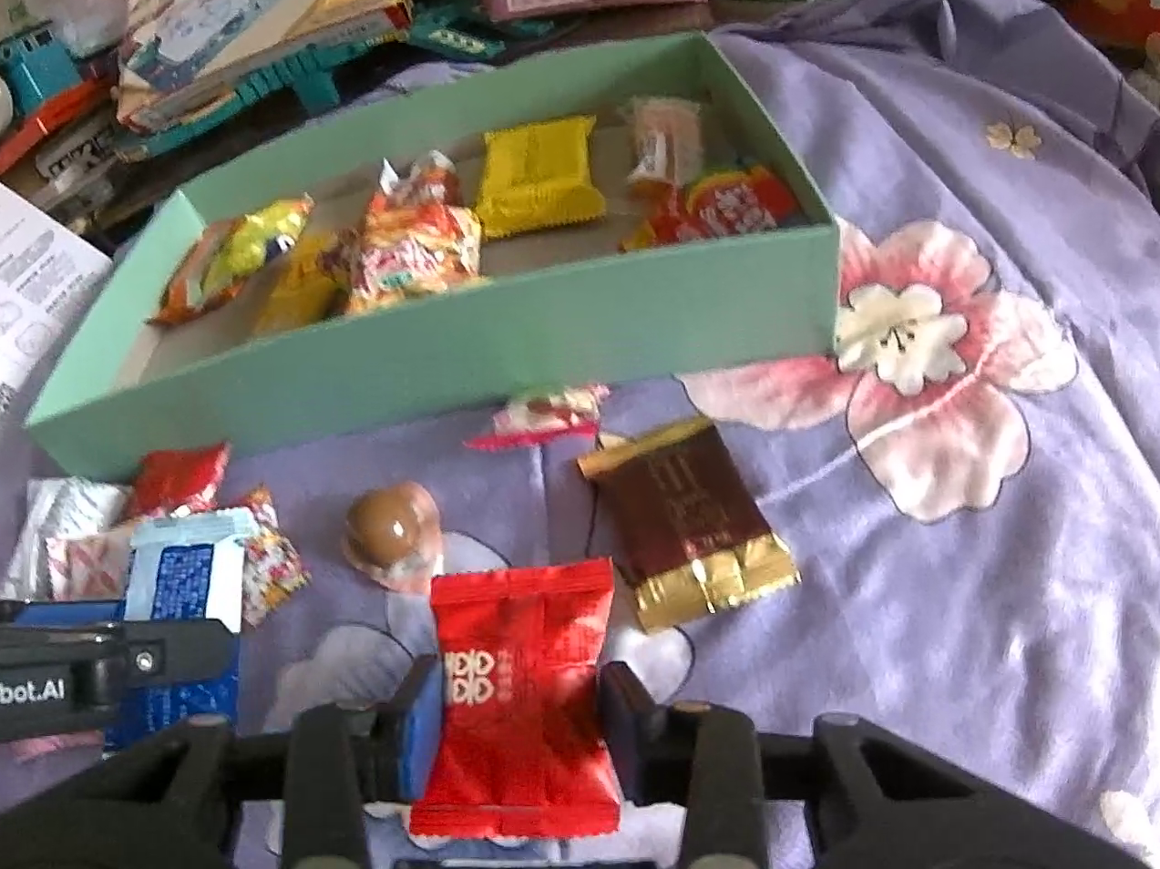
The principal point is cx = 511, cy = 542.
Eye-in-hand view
**With axes x forward, y left, z up, give the vector in millimeters that goes from the camera to the gold foil packet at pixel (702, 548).**
(193, -52, -12)

